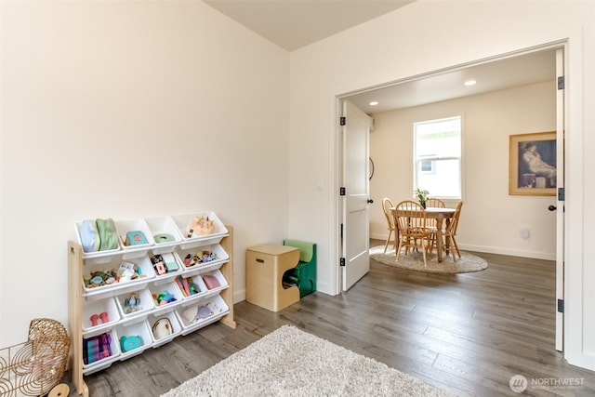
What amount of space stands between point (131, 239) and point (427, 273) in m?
3.28

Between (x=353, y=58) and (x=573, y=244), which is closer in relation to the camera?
(x=573, y=244)

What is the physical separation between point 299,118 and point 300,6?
40.7 inches

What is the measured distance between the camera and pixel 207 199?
238 centimetres

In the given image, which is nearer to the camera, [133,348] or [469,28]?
[133,348]

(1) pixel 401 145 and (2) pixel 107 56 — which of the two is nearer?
(2) pixel 107 56

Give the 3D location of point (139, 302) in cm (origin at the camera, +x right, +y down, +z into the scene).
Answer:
(-104, 69, 181)

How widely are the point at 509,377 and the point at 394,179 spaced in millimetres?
4190

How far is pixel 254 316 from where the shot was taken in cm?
232

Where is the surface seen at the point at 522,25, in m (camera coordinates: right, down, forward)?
(1.50, -1.15, 1.83)

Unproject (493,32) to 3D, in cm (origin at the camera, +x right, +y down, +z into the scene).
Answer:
(138, -117, 194)

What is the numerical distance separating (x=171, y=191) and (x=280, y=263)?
109cm

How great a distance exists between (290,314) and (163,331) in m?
0.99

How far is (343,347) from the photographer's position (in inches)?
72.8

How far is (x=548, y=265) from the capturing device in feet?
12.3

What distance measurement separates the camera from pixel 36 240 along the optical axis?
5.06 feet

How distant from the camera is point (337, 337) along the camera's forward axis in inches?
78.4

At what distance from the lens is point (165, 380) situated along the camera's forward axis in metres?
1.54

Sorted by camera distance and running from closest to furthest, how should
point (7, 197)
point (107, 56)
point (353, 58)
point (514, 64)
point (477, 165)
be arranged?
point (7, 197) → point (107, 56) → point (353, 58) → point (514, 64) → point (477, 165)

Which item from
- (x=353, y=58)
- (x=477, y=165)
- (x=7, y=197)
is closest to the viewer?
(x=7, y=197)

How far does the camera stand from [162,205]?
208cm

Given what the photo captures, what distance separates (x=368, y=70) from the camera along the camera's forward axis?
2.54m

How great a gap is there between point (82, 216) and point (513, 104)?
5529 mm
